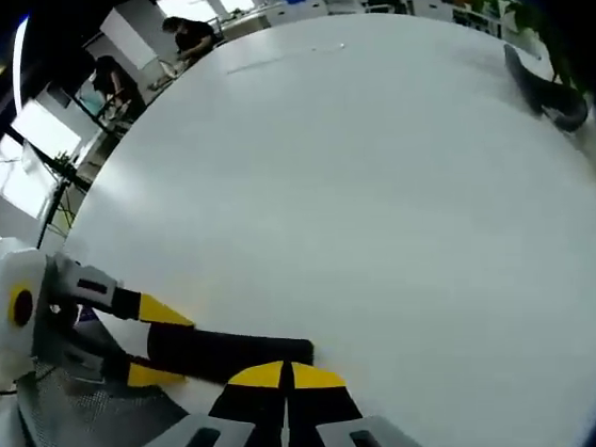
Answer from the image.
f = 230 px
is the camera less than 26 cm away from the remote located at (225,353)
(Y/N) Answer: Y.
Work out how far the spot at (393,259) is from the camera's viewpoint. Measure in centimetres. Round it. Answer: 14 cm.
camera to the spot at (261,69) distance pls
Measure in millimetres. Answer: 387 mm.
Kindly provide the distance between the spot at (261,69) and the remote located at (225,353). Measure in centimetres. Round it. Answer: 49 cm.
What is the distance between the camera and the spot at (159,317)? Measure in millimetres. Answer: 136 mm.
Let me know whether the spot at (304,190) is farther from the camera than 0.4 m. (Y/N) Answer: N.
